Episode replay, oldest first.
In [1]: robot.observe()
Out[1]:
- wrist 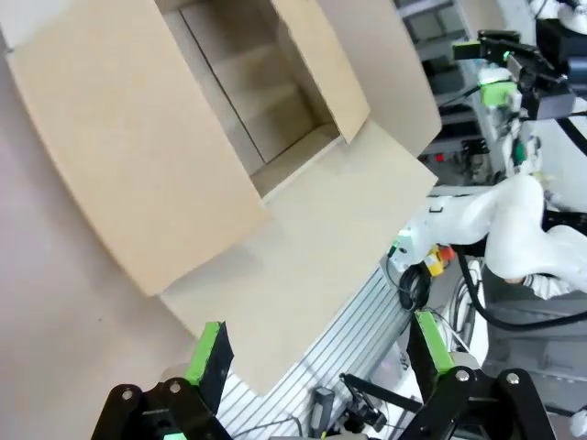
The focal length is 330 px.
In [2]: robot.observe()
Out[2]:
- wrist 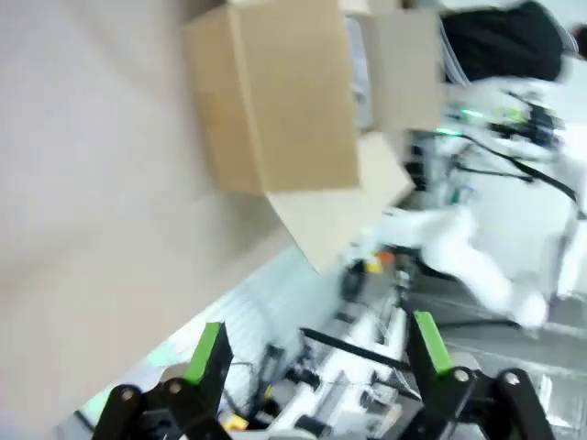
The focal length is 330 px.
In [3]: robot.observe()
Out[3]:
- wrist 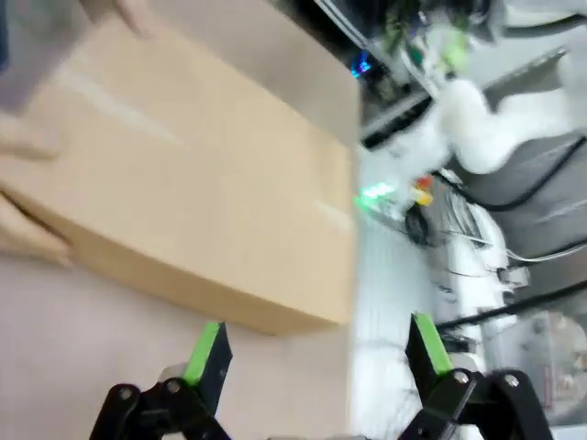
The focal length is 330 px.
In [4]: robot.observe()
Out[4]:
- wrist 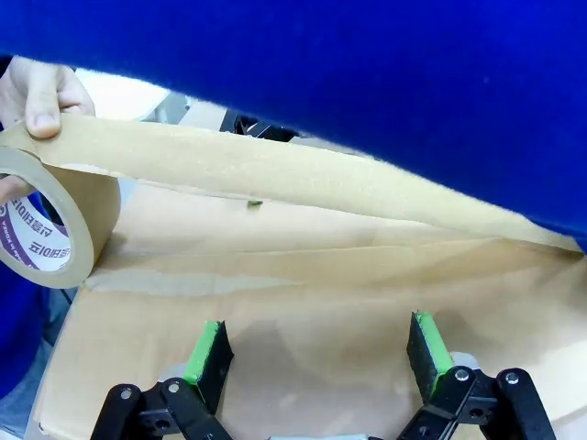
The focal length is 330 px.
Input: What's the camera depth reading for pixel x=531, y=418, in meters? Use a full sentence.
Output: The distance from the camera to pixel x=531, y=418 comes out to 0.081 m.
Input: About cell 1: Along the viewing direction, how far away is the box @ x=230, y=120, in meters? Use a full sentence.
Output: The camera sees the box @ x=230, y=120 at a depth of 0.407 m.
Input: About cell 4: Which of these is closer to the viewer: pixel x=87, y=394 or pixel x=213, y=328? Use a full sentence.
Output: Of pixel x=87, y=394 and pixel x=213, y=328, the camera is closer to pixel x=213, y=328.
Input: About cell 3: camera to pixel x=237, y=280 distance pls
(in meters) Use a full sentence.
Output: The distance between the lens and pixel x=237, y=280 is 0.265 m.
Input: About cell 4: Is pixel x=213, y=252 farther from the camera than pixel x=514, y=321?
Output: Yes
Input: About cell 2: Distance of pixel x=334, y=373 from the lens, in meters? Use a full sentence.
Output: As far as I can tell, pixel x=334, y=373 is 1.043 m from the camera.
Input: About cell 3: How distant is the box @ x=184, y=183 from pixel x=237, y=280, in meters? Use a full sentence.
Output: The 3D distance between pixel x=237, y=280 and the box @ x=184, y=183 comes to 0.091 m.
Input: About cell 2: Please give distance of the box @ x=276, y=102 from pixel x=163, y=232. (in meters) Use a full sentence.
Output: Between the box @ x=276, y=102 and pixel x=163, y=232, the distance is 0.225 m.
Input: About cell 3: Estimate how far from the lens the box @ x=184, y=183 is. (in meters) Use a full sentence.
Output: The distance from the camera to the box @ x=184, y=183 is 0.264 m.
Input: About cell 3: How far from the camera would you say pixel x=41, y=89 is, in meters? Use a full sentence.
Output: From where the picture was taken, pixel x=41, y=89 is about 0.207 m away.
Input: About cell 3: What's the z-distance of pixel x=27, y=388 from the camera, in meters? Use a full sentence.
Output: The distance from the camera to pixel x=27, y=388 is 0.200 m.
